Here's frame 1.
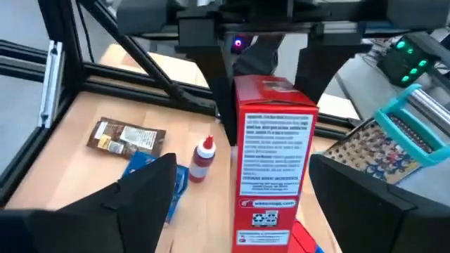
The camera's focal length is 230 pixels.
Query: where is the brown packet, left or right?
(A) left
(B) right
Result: A
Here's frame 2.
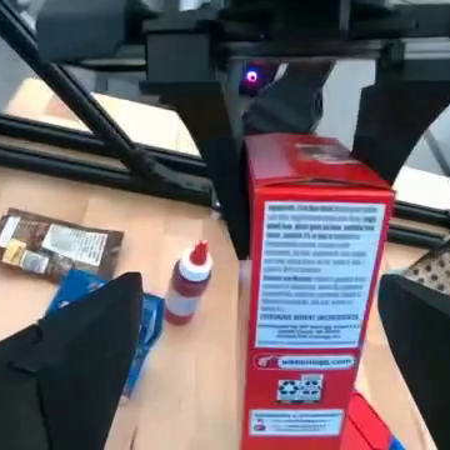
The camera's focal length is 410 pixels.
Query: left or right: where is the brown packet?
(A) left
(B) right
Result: A
